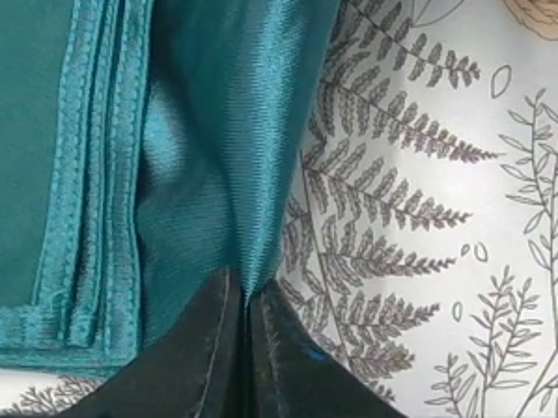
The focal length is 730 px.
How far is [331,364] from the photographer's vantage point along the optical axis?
97mm

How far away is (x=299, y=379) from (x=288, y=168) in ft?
0.217

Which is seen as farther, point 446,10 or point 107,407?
point 446,10

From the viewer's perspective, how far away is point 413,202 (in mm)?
196

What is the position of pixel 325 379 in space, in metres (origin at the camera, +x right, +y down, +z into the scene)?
(0.006, 0.021, 0.091)

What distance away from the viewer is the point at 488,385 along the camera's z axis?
19.6 centimetres

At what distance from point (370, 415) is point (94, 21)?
5.62 inches

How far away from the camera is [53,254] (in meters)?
0.184

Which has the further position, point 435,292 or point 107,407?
point 435,292

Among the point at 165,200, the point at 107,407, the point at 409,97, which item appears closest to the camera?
the point at 107,407

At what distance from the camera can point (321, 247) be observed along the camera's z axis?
19.5 centimetres

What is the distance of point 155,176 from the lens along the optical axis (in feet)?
0.588

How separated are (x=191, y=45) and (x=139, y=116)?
0.88 inches

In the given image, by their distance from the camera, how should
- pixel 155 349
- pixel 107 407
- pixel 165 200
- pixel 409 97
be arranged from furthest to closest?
1. pixel 409 97
2. pixel 165 200
3. pixel 155 349
4. pixel 107 407

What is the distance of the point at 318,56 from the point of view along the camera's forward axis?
6.08 inches

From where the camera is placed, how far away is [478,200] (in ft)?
0.647

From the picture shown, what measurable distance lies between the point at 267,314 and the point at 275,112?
0.158 ft

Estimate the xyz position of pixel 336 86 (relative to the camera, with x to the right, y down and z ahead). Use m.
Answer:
(0.015, -0.033, 0.196)

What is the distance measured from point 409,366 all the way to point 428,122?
0.065 meters

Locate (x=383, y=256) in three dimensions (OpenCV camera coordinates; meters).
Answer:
(0.028, 0.013, 0.196)

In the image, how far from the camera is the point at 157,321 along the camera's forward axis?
180 millimetres

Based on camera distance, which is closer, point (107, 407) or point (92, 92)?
point (107, 407)
